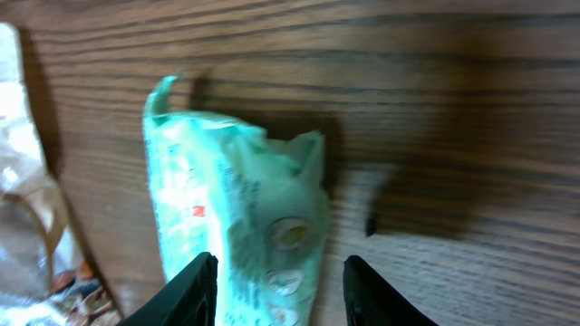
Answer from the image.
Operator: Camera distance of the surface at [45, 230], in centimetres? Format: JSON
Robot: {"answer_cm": 18.2}
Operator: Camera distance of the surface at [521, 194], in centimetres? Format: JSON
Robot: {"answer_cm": 8.2}
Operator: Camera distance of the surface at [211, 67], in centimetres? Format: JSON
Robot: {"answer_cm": 11.0}
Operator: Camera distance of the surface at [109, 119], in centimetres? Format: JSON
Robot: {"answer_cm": 14.5}
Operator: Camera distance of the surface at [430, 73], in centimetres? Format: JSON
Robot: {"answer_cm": 8.1}
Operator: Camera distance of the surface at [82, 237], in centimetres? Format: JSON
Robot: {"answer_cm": 19.8}
